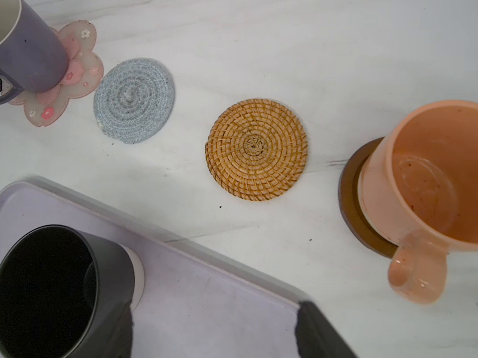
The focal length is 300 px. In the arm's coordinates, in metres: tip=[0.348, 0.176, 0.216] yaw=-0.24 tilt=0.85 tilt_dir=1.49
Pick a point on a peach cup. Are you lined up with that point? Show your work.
Peach cup: pixel (454, 180)
Spot straight below the gripper: (252, 295)
Error right in the image ≈ 0.177 m
Error up in the image ≈ 0.086 m
Image right, in the arm's axes = (cos(yaw), sin(yaw)) = (cos(-0.24), sin(-0.24)) = (0.971, -0.238)
Image up, in the arm's axes = (-sin(yaw), cos(yaw)) = (0.238, 0.971)
Move = error right · image right + error up · image up = 0.177 · (0.971, -0.238) + 0.086 · (0.238, 0.971) = (0.192, 0.041) m
Goal = tip + move = (0.348, 0.176) + (0.192, 0.041) = (0.540, 0.217) m
Distance to move = √(0.192² + 0.041²) = 0.196 m
Lined up (within 0.02 m)? 0.196 ≥ 0.02, so no
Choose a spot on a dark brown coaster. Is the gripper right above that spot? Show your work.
Dark brown coaster: pixel (350, 194)
Spot straight below the gripper: (252, 295)
Error right in the image ≈ 0.096 m
Error up in the image ≈ 0.083 m
Image right, in the arm's axes = (cos(yaw), sin(yaw)) = (cos(-0.24), sin(-0.24)) = (0.971, -0.238)
Image up, in the arm's axes = (-sin(yaw), cos(yaw)) = (0.238, 0.971)
Move = error right · image right + error up · image up = 0.096 · (0.971, -0.238) + 0.083 · (0.238, 0.971) = (0.113, 0.058) m
Goal = tip + move = (0.348, 0.176) + (0.113, 0.058) = (0.461, 0.234) m
Distance to move = √(0.113² + 0.058²) = 0.127 m
Lined up (within 0.02 m)? 0.127 ≥ 0.02, so no
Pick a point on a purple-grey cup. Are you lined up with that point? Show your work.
Purple-grey cup: pixel (14, 44)
Spot straight below the gripper: (252, 295)
Error right in the image ≈ -0.243 m
Error up in the image ≈ 0.234 m
Image right, in the arm's axes = (cos(yaw), sin(yaw)) = (cos(-0.24), sin(-0.24)) = (0.971, -0.238)
Image up, in the arm's axes = (-sin(yaw), cos(yaw)) = (0.238, 0.971)
Move = error right · image right + error up · image up = -0.243 · (0.971, -0.238) + 0.234 · (0.238, 0.971) = (-0.180, 0.285) m
Goal = tip + move = (0.348, 0.176) + (-0.180, 0.285) = (0.168, 0.461) m
Distance to move = √((-0.180)² + 0.285²) = 0.337 m
Lined up (within 0.02 m)? 0.337 ≥ 0.02, so no
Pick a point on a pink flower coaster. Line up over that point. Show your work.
Pink flower coaster: pixel (78, 80)
Spot straight below the gripper: (252, 295)
Error right in the image ≈ -0.222 m
Error up in the image ≈ 0.244 m
Image right, in the arm's axes = (cos(yaw), sin(yaw)) = (cos(-0.24), sin(-0.24)) = (0.971, -0.238)
Image up, in the arm's axes = (-sin(yaw), cos(yaw)) = (0.238, 0.971)
Move = error right · image right + error up · image up = -0.222 · (0.971, -0.238) + 0.244 · (0.238, 0.971) = (-0.157, 0.290) m
Goal = tip + move = (0.348, 0.176) + (-0.157, 0.290) = (0.191, 0.466) m
Distance to move = √((-0.157)² + 0.290²) = 0.330 m
Lined up to begin with (within 0.02 m)? 0.330 ≥ 0.02, so no
